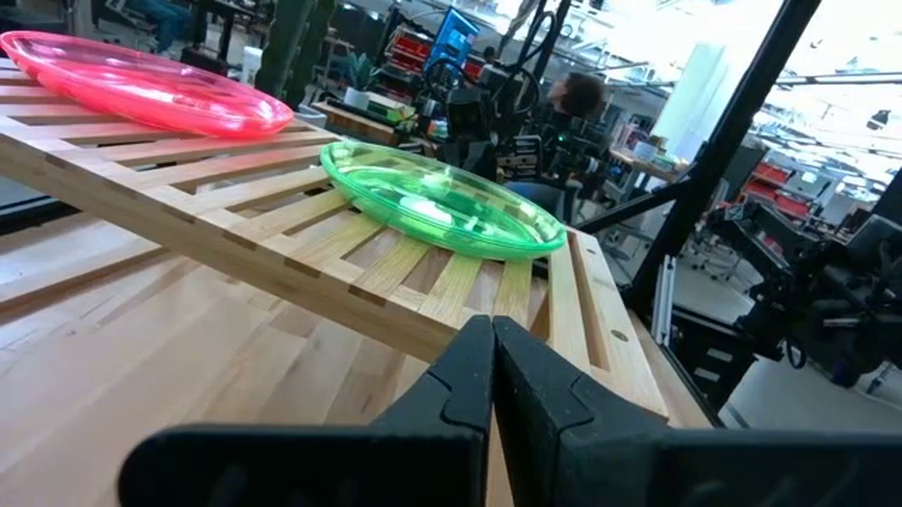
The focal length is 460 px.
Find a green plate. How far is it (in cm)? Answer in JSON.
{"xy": [502, 217], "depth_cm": 31.8}
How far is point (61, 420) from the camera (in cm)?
25.9
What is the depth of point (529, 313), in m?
0.21
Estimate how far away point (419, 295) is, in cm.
17.6
